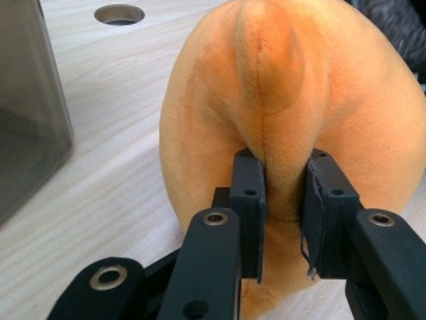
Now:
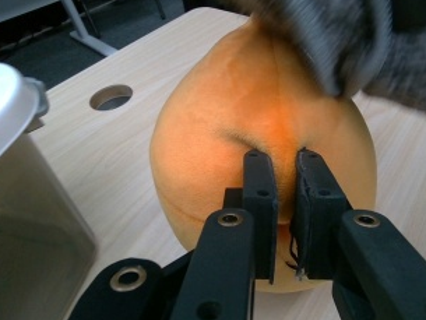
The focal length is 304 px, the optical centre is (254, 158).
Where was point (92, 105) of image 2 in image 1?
[97, 17]
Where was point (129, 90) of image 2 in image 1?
[140, 14]
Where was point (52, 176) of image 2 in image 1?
[43, 32]
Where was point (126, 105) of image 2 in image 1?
[134, 25]
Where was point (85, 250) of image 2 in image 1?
[59, 149]
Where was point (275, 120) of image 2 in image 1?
moved
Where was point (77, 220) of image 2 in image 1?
[59, 102]
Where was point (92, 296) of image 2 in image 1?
on the gripper
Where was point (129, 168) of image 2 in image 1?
[126, 82]
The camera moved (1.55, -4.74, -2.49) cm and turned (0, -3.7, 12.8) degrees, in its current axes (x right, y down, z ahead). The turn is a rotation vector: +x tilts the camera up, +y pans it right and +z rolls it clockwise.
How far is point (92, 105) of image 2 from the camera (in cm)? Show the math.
Same point in image 1: (97, 17)
Lens distortion: small
With the camera's turn undone = (97, 17) rotated by (0, 3.7, -12.8) degrees = (95, 57)
Disparity in y = 57 - 105 = -48 px
Pixels from centre = 57 - 158 = -101 px
Depth = (focal length · move down - pixels from centre · move ahead) / disparity = (304 · (-4.74) - (-101) · (-2.49)) / (-48) = (-1440.96 - 251.49) / (-48) = -1692.45 / (-48) = 35.3 cm
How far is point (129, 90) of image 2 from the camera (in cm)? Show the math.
Same point in image 1: (140, 14)
Lens distortion: small
With the camera's turn undone = (140, 14) rotated by (0, 3.7, -12.8) degrees = (134, 44)
Disparity in y = 44 - 90 = -46 px
Pixels from centre = 44 - 158 = -114 px
Depth = (focal length · move down - pixels from centre · move ahead) / disparity = (304 · (-4.74) - (-114) · (-2.49)) / (-46) = (-1440.96 - 283.86) / (-46) = -1724.82 / (-46) = 37.5 cm
